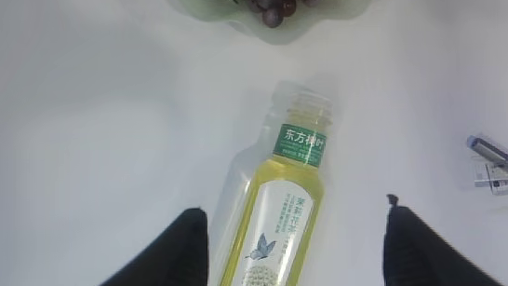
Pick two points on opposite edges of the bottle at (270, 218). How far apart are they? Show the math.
Actual size ≈ 5.6 cm
Edge pixels: (244, 210), (312, 231)
Apparent size = √((312 - 244)² + (231 - 210)²) = 71 px
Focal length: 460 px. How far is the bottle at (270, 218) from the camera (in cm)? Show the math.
Distance from the camera = focal length · actual size / apparent size = 460 · 5.6 / 71 = 36.3 cm
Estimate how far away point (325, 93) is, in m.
0.424
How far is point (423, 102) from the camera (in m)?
0.428
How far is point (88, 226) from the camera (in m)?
0.400
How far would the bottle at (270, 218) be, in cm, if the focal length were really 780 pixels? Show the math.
Distance from the camera = focal length · actual size / apparent size = 780 · 5.6 / 71 = 61.5 cm
